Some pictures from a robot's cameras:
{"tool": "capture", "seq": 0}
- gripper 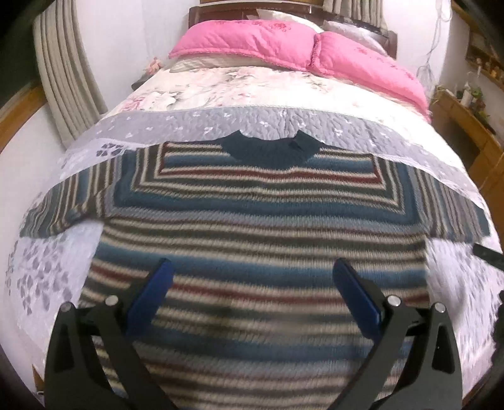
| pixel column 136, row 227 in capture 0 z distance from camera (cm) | 25.3 |
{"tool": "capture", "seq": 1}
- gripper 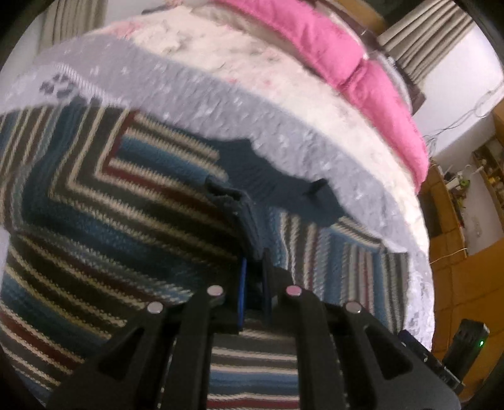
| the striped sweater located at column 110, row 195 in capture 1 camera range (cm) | 14.4 |
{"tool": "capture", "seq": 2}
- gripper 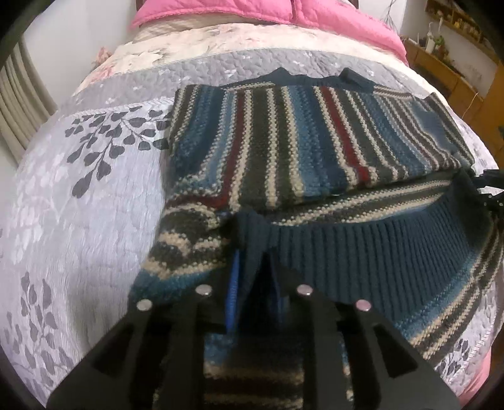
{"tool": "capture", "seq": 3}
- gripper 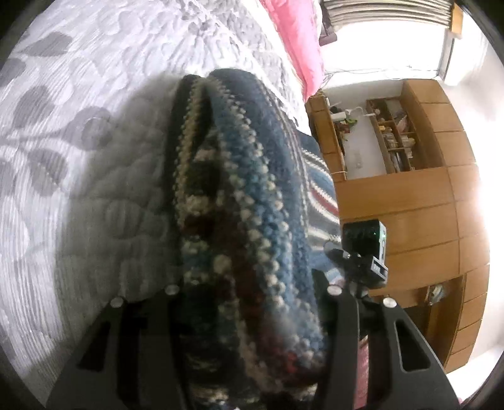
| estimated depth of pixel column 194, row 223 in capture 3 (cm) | 7.6 |
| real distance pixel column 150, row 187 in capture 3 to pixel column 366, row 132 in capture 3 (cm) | 299.1 |
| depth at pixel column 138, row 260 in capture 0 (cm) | 22.1 |
